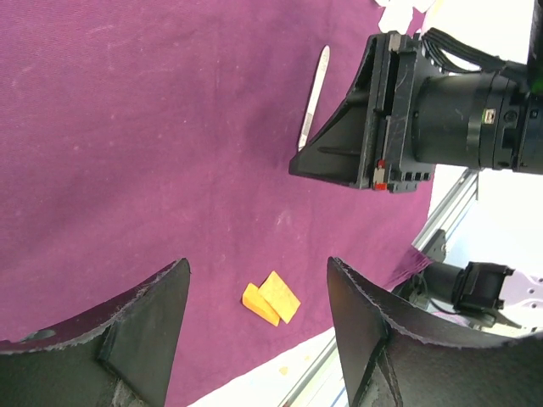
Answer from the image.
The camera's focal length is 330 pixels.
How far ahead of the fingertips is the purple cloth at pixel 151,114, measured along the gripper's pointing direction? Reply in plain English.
Counting only the direction the gripper points, the purple cloth at pixel 151,114 is ahead of the jaw tips by 10.1 cm.
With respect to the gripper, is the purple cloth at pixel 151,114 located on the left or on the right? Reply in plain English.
The lateral correction needed for the purple cloth at pixel 151,114 is to the left.
